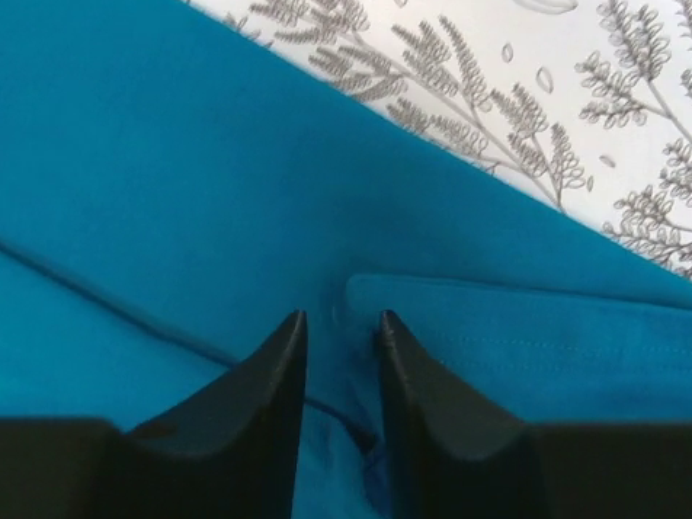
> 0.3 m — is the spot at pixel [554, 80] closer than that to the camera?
Yep
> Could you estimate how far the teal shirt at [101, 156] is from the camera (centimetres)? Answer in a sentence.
The camera sees the teal shirt at [101, 156] at a depth of 16.9 cm.
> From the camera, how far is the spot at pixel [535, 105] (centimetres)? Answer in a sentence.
The spot at pixel [535, 105] lies at roughly 16.2 cm from the camera.
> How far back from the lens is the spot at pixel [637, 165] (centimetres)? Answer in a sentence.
From the viewpoint of this photo, the spot at pixel [637, 165] is 16.2 cm away.
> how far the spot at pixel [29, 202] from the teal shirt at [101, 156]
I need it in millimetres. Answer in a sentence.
The straight-line distance between the spot at pixel [29, 202] and the teal shirt at [101, 156] is 27 mm.
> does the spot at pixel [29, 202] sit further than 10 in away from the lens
Nope
